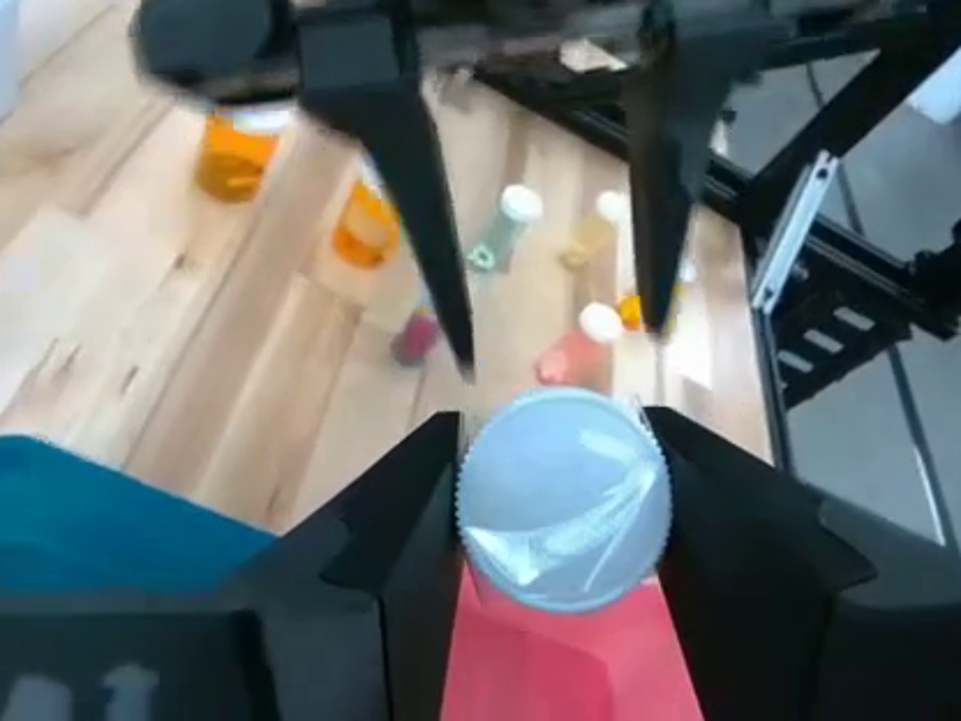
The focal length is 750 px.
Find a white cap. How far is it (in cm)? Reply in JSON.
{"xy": [562, 502], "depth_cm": 8.5}
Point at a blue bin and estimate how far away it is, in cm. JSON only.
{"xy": [35, 523], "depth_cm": 28.4}
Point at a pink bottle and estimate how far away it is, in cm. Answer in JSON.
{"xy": [569, 361], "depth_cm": 47.9}
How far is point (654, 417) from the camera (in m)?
0.102
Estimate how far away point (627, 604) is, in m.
0.365
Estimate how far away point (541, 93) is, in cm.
66.5
